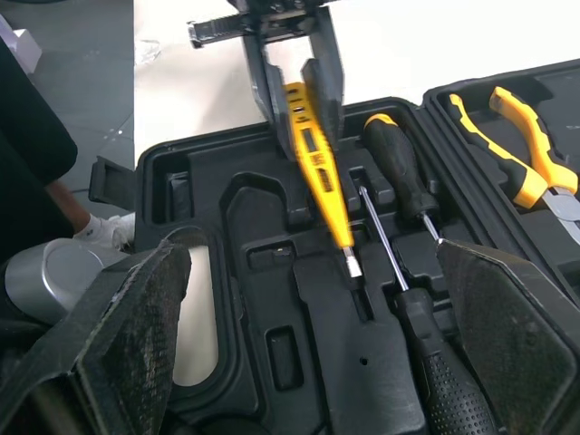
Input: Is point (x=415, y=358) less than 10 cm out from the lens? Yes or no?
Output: No.
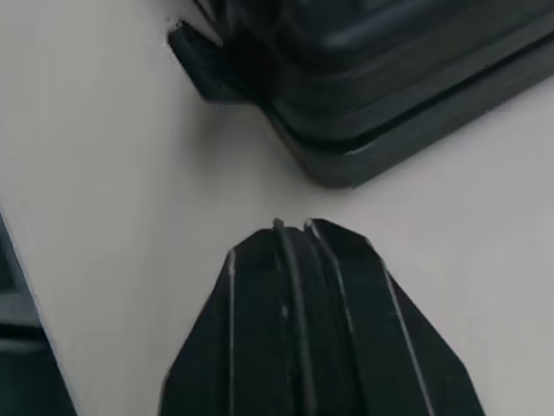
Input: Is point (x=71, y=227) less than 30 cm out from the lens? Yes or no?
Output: Yes.
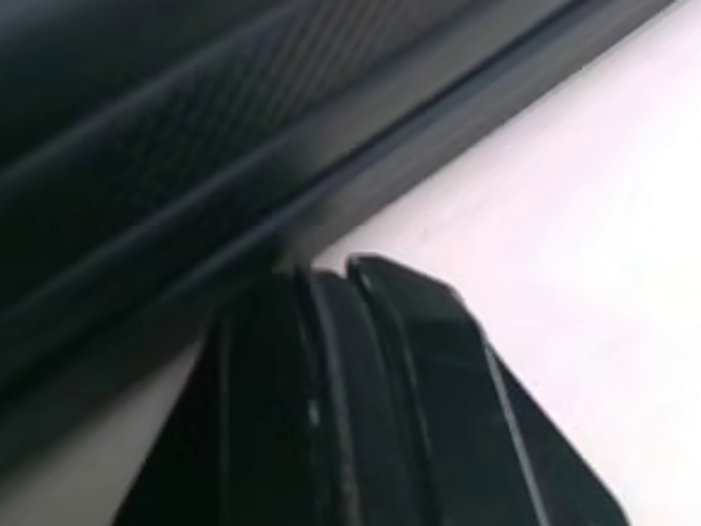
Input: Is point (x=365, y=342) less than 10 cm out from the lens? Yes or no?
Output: Yes.
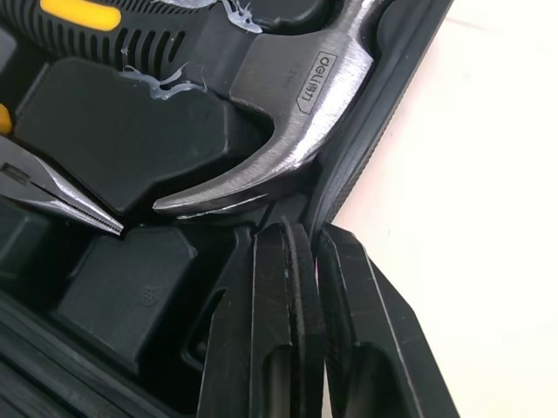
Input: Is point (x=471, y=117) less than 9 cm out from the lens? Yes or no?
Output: No.
